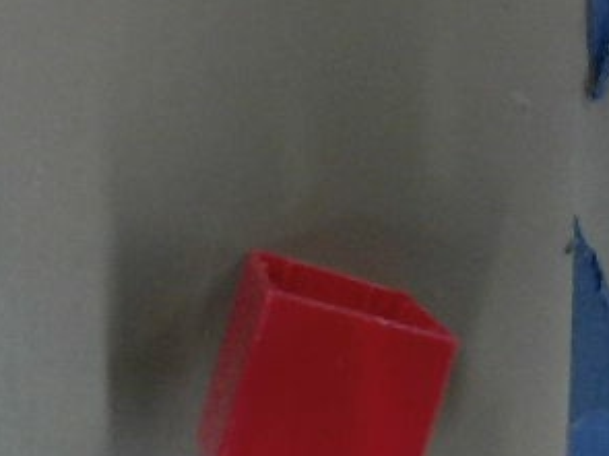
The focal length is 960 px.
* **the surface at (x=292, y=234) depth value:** 17.7 cm
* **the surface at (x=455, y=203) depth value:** 18.0 cm
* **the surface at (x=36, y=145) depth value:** 16.8 cm
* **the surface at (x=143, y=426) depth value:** 17.9 cm
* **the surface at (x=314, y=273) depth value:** 17.4 cm
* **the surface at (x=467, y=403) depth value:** 18.7 cm
